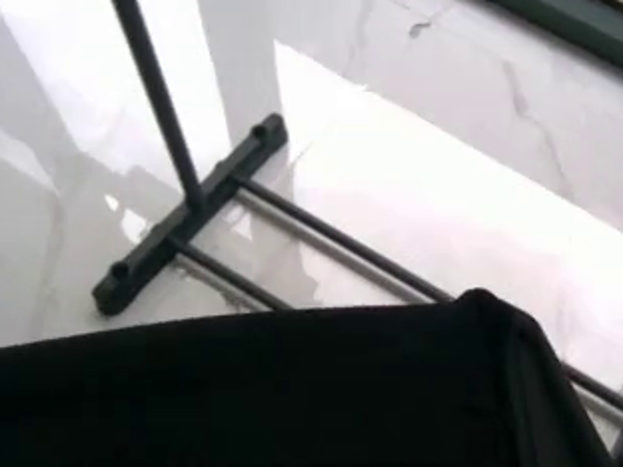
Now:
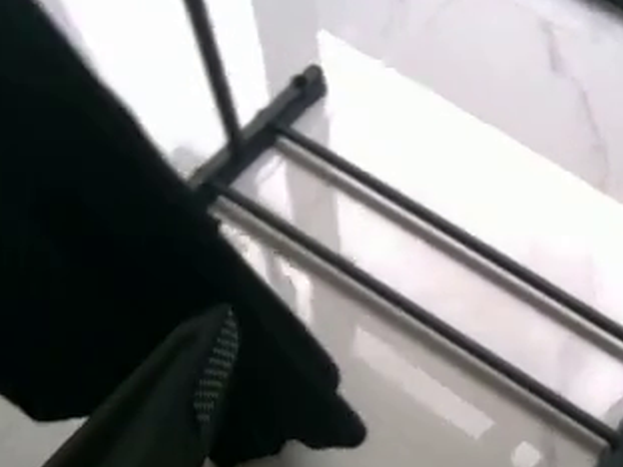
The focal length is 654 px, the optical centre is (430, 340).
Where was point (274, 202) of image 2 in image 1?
[236, 253]
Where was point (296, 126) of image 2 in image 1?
[257, 178]
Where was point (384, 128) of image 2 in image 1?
[348, 177]
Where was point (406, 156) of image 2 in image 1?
[371, 206]
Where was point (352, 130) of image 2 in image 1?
[315, 180]
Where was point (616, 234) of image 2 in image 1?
[585, 282]
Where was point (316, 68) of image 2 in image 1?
[276, 117]
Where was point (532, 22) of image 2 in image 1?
[494, 64]
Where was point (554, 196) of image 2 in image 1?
[522, 244]
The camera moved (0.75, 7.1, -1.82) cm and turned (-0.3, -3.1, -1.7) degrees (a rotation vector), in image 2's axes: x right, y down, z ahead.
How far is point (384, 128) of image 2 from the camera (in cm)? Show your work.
Same point in image 1: (348, 177)
Lens distortion: small
With the camera's turn undone = (348, 177) rotated by (0.3, 3.1, 1.7) degrees = (389, 172)
Parallax in y = 172 - 128 = 44 px
Pixels from centre = 172 - 340 = -168 px
Depth = (focal length · move down - pixels from centre · move ahead) / parallax = (654 · 7.1 - (-168) · (-1.82)) / 44 = (4643.4 - 305.76) / 44 = 4337.64 / 44 = 98.6 cm
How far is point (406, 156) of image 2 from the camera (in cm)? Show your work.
Same point in image 1: (371, 206)
Lens distortion: small
With the camera's turn undone = (371, 206) rotated by (0.3, 3.1, 1.7) degrees = (411, 202)
Parallax in y = 202 - 156 = 46 px
Pixels from centre = 202 - 340 = -138 px
Depth = (focal length · move down - pixels from centre · move ahead) / parallax = (654 · 7.1 - (-138) · (-1.82)) / 46 = (4643.4 - 251.16) / 46 = 4392.24 / 46 = 95.5 cm
